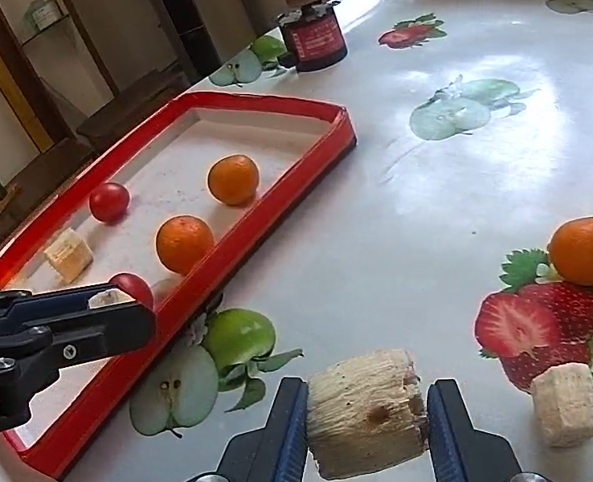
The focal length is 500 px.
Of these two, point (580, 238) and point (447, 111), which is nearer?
point (580, 238)

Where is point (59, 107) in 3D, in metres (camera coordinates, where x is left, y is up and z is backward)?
(1.054, 0.586, -1.943)

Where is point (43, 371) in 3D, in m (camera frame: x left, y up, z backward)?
(0.083, -0.040, -0.142)

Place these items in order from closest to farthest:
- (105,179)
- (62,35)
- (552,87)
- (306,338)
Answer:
1. (306,338)
2. (552,87)
3. (105,179)
4. (62,35)

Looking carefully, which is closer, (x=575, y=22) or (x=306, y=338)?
(x=306, y=338)

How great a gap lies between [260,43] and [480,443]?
506 millimetres

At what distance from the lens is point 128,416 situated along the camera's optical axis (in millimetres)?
244

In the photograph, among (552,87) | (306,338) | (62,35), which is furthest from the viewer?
(62,35)

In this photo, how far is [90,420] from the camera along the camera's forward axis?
0.229 metres

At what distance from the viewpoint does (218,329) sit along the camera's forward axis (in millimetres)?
265

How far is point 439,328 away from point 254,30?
2.321 metres

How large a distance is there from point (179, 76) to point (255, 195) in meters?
1.435

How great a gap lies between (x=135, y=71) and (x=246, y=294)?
7.004ft

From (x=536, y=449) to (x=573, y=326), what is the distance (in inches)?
2.35

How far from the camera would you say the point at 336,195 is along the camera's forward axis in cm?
31.1

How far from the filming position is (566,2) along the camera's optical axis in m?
0.426

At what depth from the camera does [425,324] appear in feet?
0.717

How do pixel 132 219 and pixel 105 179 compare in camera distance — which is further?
pixel 105 179

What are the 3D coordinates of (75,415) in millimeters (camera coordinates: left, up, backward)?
(115, -85, -222)

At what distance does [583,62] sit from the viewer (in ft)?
1.078

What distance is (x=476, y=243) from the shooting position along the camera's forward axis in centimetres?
24.1

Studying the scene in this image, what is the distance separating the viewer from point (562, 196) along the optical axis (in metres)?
0.241

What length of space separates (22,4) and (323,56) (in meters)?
1.910
